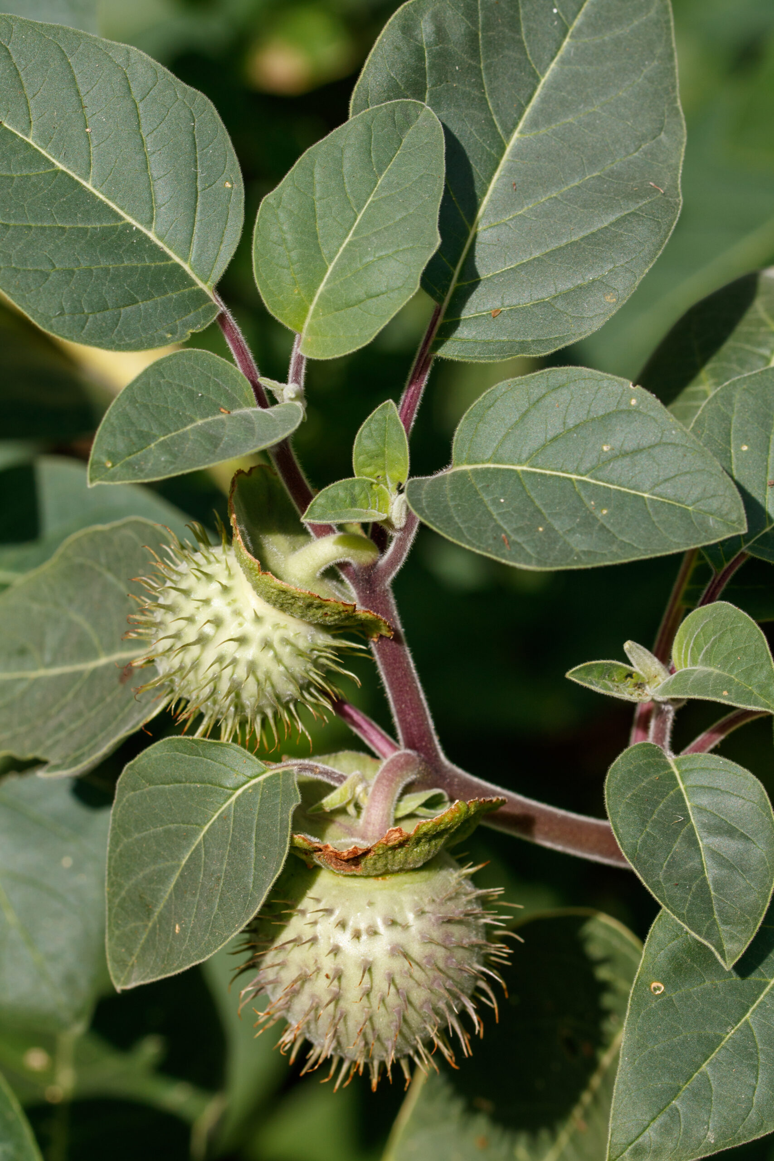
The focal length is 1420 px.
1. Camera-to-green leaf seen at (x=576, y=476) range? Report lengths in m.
0.220 metres
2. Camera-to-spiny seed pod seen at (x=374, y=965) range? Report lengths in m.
0.243 metres
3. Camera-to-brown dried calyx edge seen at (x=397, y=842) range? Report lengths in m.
0.238 metres
